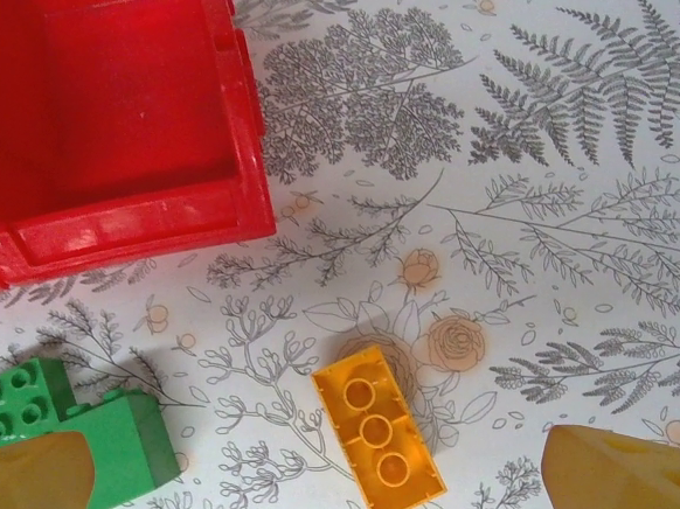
If a sideways scanning beam hits the smooth-sided green plastic block at (x=22, y=403) after the orange block at (x=396, y=473), is it travelling toward the right or left?
A. right
B. left
B.
If you reflected this image in a mirror held along its side edge, would the reflection show the orange block at (x=396, y=473) to the right or left of the smooth-sided green plastic block at (x=22, y=403)?
A. left
B. right
A.
